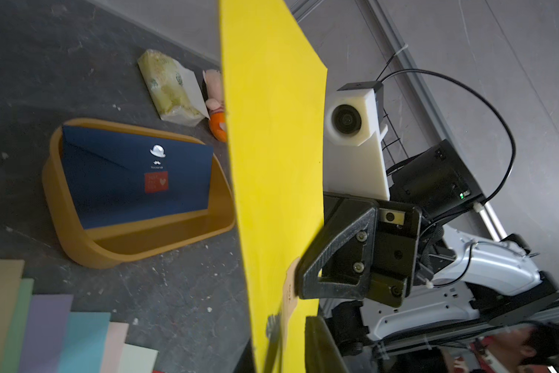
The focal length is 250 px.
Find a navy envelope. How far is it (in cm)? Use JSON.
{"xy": [119, 181], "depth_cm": 30.8}
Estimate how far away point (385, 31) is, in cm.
71.5
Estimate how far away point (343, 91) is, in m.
0.17
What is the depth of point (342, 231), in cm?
14.2
